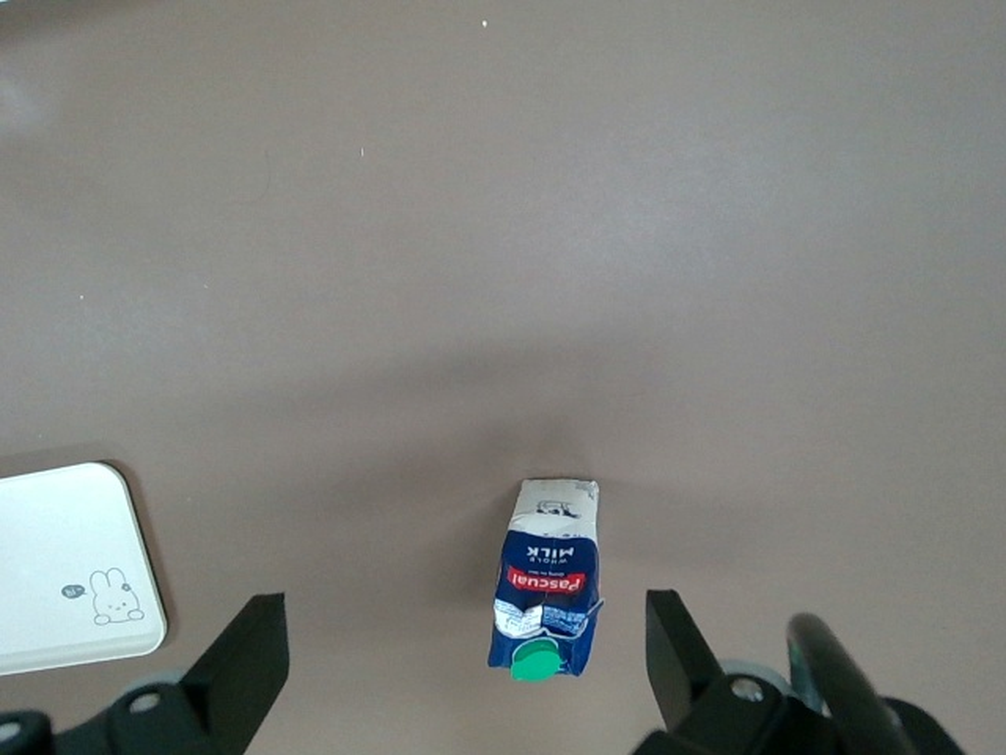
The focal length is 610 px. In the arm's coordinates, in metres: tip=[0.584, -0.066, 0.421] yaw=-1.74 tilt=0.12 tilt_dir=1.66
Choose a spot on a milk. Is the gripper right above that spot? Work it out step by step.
Milk: at (549, 589)
Spot straight below the gripper: (544, 377)
Error right in the picture ~ 0.011 m
Error up in the picture ~ -0.126 m
Picture right, in the arm's axes = (cos(yaw), sin(yaw)) = (cos(-1.74), sin(-1.74)) = (-0.168, -0.986)
Picture up, in the arm's axes = (-sin(yaw), cos(yaw)) = (0.986, -0.168)
Move = error right * picture right + error up * picture up = 0.011 * (-0.168, -0.986) + (-0.126) * (0.986, -0.168) = (-0.126, 0.010) m
Goal = tip + move = (0.584, -0.066) + (-0.126, 0.010) = (0.458, -0.056) m
Length of the move = sqrt((-0.126)**2 + 0.010**2) = 0.126 m
Lined up (within 0.02 m)? 0.126 >= 0.02, so no
